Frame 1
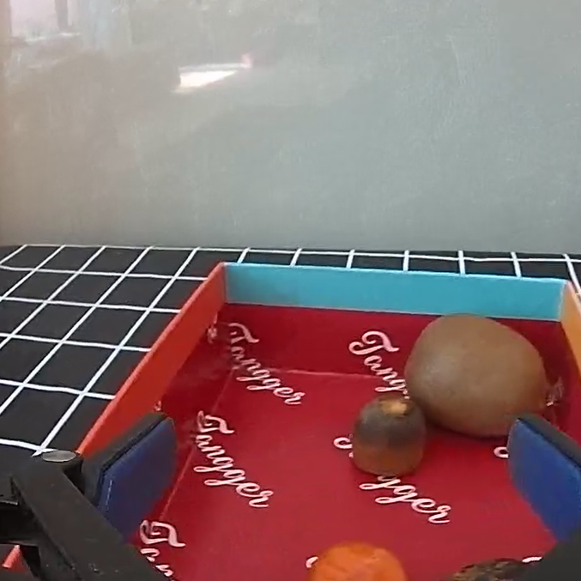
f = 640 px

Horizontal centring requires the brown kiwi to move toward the left.
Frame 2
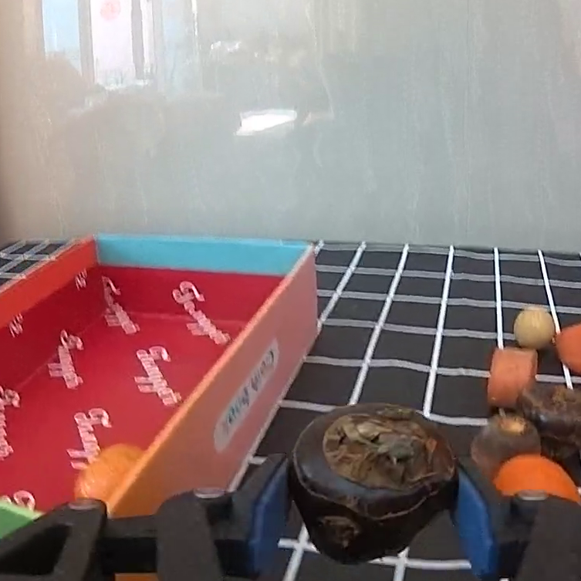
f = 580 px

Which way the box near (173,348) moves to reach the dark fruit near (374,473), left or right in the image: right.
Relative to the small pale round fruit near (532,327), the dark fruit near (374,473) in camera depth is closer.
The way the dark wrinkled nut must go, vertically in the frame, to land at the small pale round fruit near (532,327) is up.
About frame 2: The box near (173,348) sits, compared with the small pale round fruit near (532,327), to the left in the photo.
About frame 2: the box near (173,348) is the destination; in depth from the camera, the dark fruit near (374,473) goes farther
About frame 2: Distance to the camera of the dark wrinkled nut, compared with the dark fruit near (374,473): farther.
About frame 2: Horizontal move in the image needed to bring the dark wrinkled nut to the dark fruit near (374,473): left.
